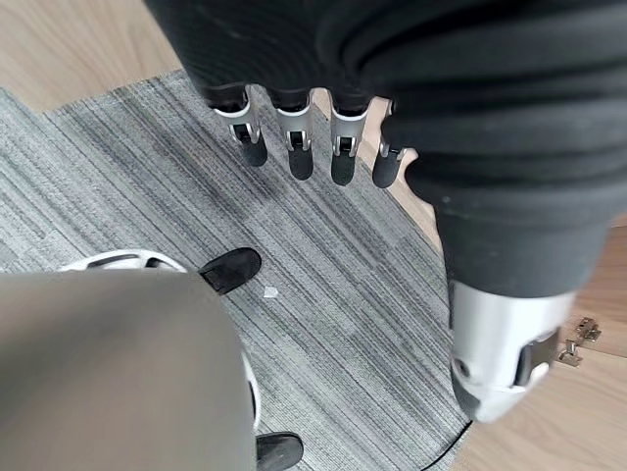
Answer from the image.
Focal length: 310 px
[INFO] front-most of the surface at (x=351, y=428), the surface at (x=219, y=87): The surface at (x=219, y=87).
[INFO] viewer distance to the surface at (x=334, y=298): 62.5 centimetres.
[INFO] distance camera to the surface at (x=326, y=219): 62.7 centimetres.
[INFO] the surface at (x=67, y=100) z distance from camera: 48.3 centimetres.
